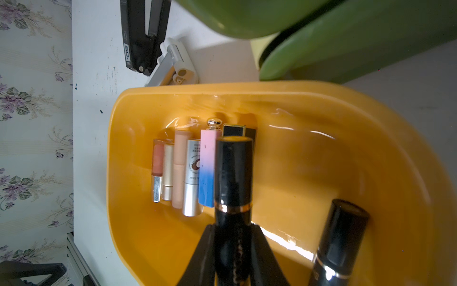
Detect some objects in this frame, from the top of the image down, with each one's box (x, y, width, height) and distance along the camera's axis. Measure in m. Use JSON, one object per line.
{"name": "black stapler", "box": [120, 0, 50, 76], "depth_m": 0.209}
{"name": "pink lip gloss tube", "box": [198, 118, 24, 89], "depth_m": 0.151}
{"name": "beige lip gloss tube", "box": [172, 130, 21, 79], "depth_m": 0.175}
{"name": "cream lipstick tube", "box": [183, 139, 20, 77], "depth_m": 0.167}
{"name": "pink lip gloss tube", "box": [151, 139, 20, 63], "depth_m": 0.202}
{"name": "cream lipstick tube", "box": [162, 143, 12, 58], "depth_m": 0.193}

